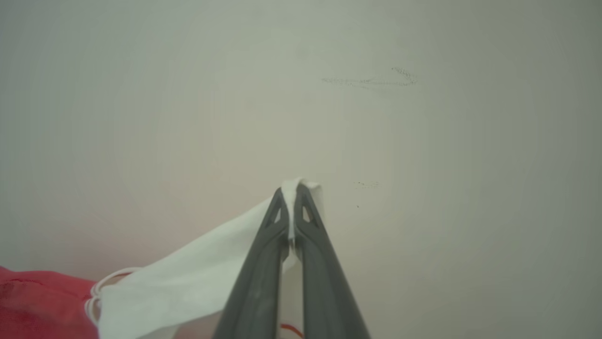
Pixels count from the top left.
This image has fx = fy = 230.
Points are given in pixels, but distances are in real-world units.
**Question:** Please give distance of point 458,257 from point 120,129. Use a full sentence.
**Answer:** distance from point 458,257 to point 120,129 is roughly 53.3 cm

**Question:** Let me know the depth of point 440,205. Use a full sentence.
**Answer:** Measured from the camera, point 440,205 is 31.3 cm away.

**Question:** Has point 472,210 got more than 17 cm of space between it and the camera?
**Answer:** Yes

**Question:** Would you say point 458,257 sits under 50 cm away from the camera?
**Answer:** Yes

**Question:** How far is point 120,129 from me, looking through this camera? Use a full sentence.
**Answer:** Seen from the camera, point 120,129 lies at a depth of 34.9 cm.

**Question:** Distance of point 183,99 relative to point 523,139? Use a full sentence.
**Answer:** Going straight from point 523,139 to point 183,99 covers 46.1 cm.

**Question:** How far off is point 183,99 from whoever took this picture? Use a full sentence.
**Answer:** Measured from the camera, point 183,99 is 32.9 cm away.

